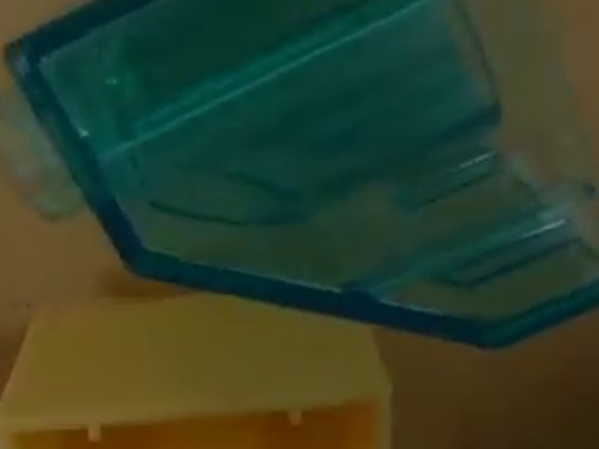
- How far away from the viewer does the surface at <64, 382> sit? Use a full sentence.
- The surface at <64, 382> lies at roughly 69 mm from the camera.
- What's the distance from my viewpoint to the surface at <73, 371>? Use a full sentence.
- The distance between the lens and the surface at <73, 371> is 71 mm.
- Compare the surface at <412, 410> with the surface at <400, 229>: which one is closer to the camera? Use a full sentence.
- Depth-wise, of the surface at <412, 410> and the surface at <400, 229>, the nearer is the surface at <400, 229>.
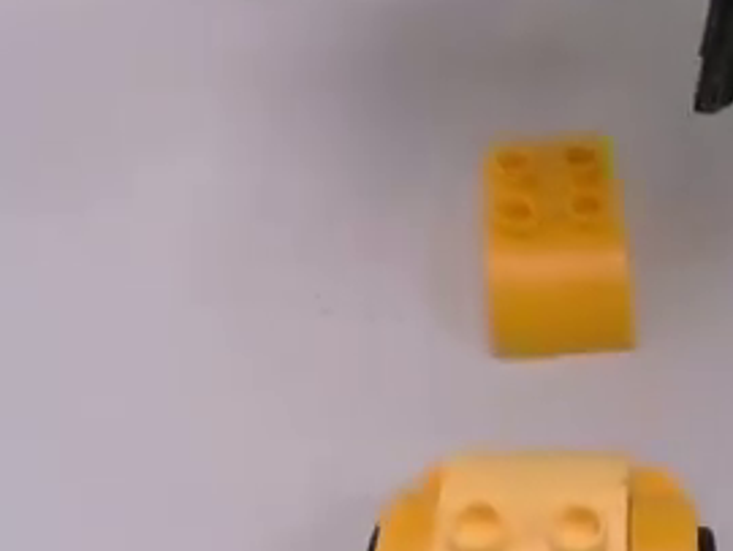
- How far away from the viewer does the small block at <560, 248> sit? Use a full sentence.
- The small block at <560, 248> lies at roughly 232 mm from the camera.
- What's the distance from my viewpoint to the surface at <674, 161>? Use a full sentence.
- The distance between the lens and the surface at <674, 161> is 273 mm.
- Compare the surface at <69, 12> with the surface at <471, 316>: which one is closer to the camera? Use a full sentence.
- Depth-wise, of the surface at <69, 12> and the surface at <471, 316>, the nearer is the surface at <471, 316>.
